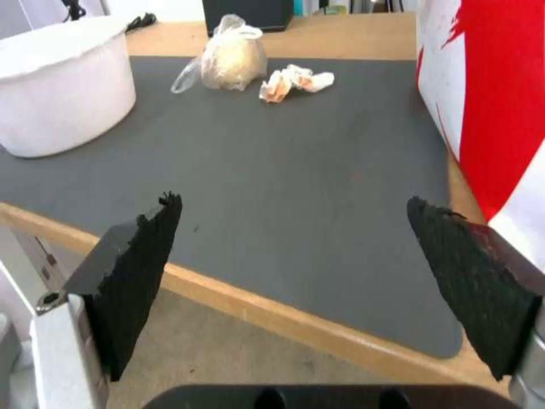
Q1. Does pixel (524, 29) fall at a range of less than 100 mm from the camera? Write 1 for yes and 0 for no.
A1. 0

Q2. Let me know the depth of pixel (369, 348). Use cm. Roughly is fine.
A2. 18 cm, roughly.

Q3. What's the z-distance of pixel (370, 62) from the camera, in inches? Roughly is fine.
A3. I'd say 18 in.

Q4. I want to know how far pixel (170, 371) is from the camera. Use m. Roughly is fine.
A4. I'd say 1.17 m.

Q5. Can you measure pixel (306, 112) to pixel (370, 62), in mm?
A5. About 165 mm.

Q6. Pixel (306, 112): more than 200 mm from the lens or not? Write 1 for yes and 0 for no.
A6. 1

